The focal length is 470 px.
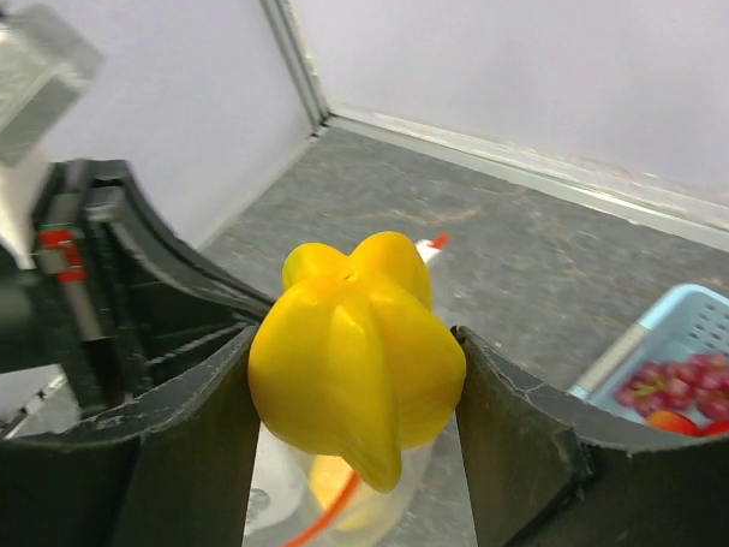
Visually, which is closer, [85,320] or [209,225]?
[85,320]

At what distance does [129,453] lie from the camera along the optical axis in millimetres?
61

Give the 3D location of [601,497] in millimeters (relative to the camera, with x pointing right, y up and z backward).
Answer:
(29, -28, -57)

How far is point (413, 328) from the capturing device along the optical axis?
108 millimetres

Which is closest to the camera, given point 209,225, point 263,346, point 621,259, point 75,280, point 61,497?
point 61,497

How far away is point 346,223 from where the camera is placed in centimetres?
68.6

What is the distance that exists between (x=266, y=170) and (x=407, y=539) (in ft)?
2.180

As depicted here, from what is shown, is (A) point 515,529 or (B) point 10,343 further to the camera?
(B) point 10,343

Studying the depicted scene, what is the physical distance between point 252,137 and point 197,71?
14.6 cm

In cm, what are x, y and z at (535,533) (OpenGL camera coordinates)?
(2.9, -4.4, -7.9)

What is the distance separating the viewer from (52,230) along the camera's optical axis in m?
0.152

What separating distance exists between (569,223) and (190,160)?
22.68 inches

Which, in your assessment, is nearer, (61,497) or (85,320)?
(61,497)

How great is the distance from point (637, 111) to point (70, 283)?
567 millimetres

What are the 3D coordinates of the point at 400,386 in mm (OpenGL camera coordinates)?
(9, -27, -111)

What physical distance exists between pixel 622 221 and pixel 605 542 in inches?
22.84

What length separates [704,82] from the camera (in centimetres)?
45.2

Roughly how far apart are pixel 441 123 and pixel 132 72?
1.473 ft

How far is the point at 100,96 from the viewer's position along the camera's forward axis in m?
0.624

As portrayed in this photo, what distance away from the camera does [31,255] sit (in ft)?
0.497

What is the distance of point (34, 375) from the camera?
0.688 metres

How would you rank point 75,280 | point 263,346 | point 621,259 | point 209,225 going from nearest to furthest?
point 263,346 < point 75,280 < point 621,259 < point 209,225

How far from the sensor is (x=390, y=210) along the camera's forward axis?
677 mm
